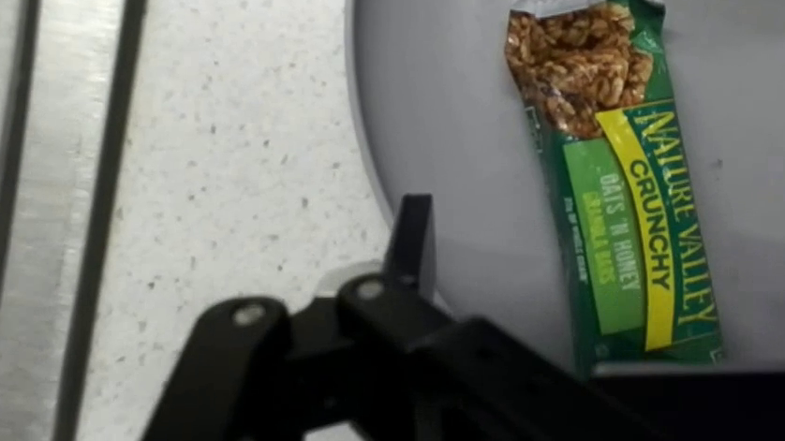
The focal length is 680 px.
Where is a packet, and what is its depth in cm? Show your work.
Pixel: (585, 58)
Edge pixels: (549, 192), (688, 167)
Apparent size = √((688 − 549)² + (192 − 167)²) = 141 px
Physical size ≈ 3.9 cm
Depth = focal length × physical size ÷ apparent size = 680 × 3.9 ÷ 141 = 18.8 cm
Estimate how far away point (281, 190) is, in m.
0.215
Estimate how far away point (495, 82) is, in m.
0.212
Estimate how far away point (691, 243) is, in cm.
18.9
